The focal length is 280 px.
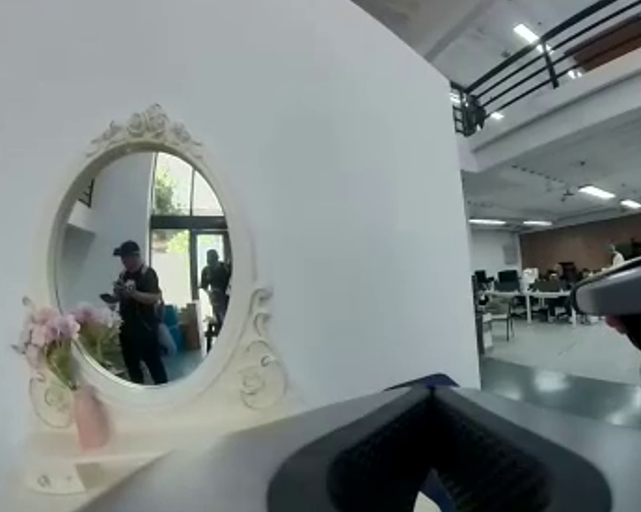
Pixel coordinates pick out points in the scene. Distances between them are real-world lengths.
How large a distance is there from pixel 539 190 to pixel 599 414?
12.349 feet

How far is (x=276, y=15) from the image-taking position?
0.820 meters

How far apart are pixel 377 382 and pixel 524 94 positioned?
326.8 centimetres

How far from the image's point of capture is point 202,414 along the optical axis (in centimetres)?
64.8

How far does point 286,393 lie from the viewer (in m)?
0.703

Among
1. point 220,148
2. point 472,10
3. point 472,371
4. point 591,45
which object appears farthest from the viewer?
point 472,10

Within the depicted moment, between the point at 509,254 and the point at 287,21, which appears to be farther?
the point at 509,254

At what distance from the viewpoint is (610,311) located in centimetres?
11.5

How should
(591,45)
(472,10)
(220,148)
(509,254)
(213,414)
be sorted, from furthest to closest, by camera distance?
(509,254)
(472,10)
(591,45)
(220,148)
(213,414)

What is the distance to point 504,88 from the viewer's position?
268.2 cm

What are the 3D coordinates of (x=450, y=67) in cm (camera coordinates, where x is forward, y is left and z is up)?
(411.3, -206.0, 344.6)

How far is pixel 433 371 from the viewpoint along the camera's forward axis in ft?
2.825

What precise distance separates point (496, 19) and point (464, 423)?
5.175 meters

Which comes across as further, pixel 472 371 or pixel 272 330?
pixel 472 371

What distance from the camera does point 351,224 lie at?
83.6 cm

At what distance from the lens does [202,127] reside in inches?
29.04

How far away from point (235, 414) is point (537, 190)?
16.334ft

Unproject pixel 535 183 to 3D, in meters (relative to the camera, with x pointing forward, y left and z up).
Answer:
(3.369, -3.200, 1.179)

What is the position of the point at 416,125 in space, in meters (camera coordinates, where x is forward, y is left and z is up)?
(0.944, -0.327, 0.490)

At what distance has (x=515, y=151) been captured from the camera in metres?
2.405

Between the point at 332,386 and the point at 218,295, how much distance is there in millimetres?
387

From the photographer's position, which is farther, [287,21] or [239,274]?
[287,21]

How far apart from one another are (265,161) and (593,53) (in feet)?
10.498
